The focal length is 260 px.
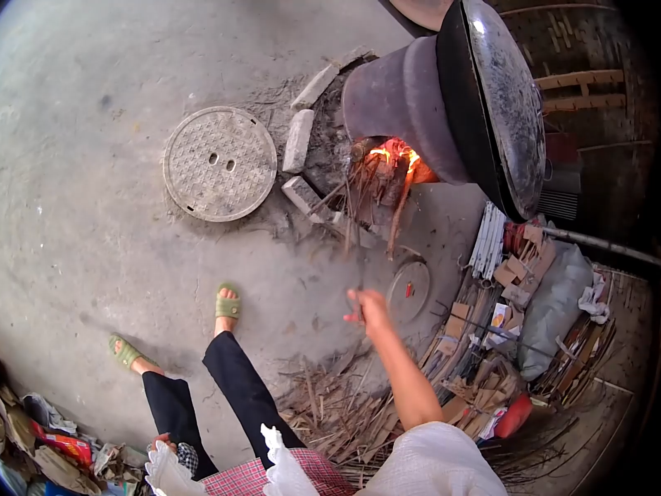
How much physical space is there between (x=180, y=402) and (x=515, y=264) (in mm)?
2266

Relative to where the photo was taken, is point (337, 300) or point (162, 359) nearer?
point (162, 359)

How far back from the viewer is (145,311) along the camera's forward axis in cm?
72.1

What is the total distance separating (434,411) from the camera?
1.117 feet

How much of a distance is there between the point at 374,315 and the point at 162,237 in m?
0.707

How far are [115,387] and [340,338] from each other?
112.9cm

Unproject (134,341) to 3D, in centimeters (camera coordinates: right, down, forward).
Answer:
(-73.3, 36.0, 70.7)

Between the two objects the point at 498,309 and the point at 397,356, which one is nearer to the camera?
the point at 397,356

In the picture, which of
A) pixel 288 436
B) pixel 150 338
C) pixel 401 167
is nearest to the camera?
pixel 288 436

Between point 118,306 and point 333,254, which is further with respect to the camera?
point 333,254

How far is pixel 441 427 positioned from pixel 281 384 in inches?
41.60

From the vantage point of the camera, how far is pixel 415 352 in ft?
6.074

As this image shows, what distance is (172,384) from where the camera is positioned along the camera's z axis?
66.4 centimetres

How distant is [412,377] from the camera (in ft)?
1.311

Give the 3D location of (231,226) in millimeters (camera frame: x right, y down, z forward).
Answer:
(-348, -75, 849)

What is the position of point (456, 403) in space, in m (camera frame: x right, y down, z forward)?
(0.921, 1.104, 1.409)

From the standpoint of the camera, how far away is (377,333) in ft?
1.570

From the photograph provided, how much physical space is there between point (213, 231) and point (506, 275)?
6.551 ft

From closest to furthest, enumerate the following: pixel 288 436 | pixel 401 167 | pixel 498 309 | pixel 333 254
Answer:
pixel 288 436 < pixel 401 167 < pixel 333 254 < pixel 498 309

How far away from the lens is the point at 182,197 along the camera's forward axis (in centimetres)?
69.2

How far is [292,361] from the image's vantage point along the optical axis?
1.143 metres

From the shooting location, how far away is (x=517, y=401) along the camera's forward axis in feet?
4.450

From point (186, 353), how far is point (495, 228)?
7.850 feet
